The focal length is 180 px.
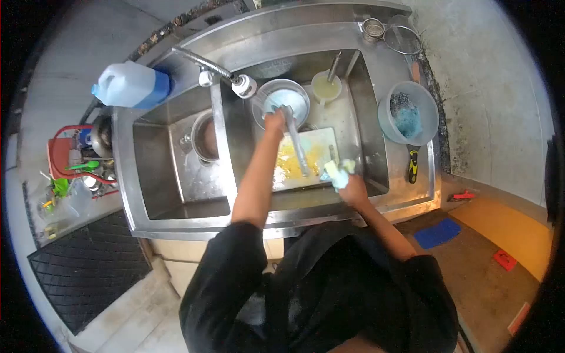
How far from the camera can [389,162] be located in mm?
501

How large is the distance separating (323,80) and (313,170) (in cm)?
40.7

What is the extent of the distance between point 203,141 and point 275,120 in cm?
56.8

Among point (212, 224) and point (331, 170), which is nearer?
point (331, 170)

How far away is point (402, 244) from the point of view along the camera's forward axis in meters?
0.34

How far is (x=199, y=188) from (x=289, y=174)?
52.6cm

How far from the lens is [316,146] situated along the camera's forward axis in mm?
817

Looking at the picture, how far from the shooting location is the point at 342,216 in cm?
48.0

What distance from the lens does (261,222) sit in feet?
1.17

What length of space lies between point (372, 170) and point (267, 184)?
23.17 inches

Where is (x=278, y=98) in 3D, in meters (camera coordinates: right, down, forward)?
(-0.020, -0.372, 0.757)

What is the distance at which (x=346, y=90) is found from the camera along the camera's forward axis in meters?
0.74

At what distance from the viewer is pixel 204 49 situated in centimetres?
49.5

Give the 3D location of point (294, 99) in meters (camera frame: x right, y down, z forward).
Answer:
(0.054, -0.362, 0.745)

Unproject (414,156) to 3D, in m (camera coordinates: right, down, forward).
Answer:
(0.428, -0.081, 0.468)

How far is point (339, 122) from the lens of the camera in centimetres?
79.2

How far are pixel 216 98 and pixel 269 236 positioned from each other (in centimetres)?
50.0

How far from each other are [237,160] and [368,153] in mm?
578

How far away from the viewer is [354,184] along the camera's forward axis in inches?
17.78
